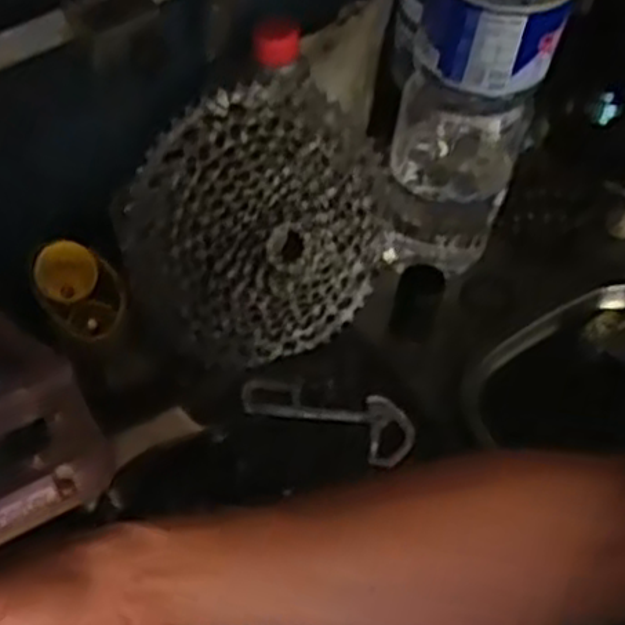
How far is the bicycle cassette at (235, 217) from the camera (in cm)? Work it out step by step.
Edge pixels: (257, 70), (257, 368)
Real size ~ 20.4 cm
Size in the image = 368 - 70 = 298 px
Focal length ~ 950 px
Distance = focal length * real size / size in the image = 950 * 20.4 / 298 = 65.0 cm
